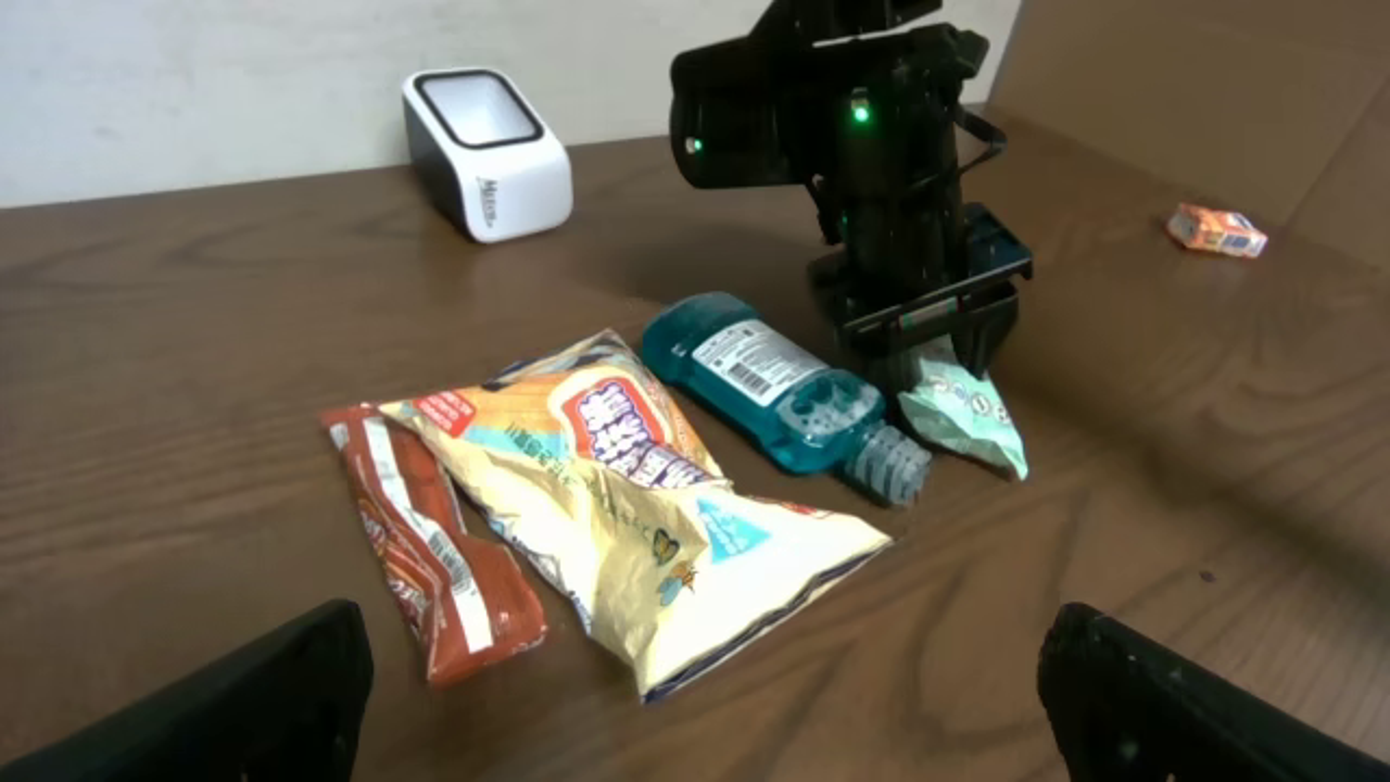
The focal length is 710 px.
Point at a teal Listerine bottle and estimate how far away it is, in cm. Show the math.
Position in the image: (798, 402)
Opposite edges: (659, 317), (920, 486)
Apparent span = sqrt((920 - 659)^2 + (486 - 317)^2) = 311 px
Actual span ≈ 17.1 cm
Distance = focal length * actual span / apparent span = 710 * 17.1 / 311 = 39.0 cm
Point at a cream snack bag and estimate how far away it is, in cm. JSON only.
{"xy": [687, 563], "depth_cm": 24.5}
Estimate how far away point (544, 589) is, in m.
0.303
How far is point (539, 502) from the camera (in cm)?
30.4
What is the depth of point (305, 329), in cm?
41.6
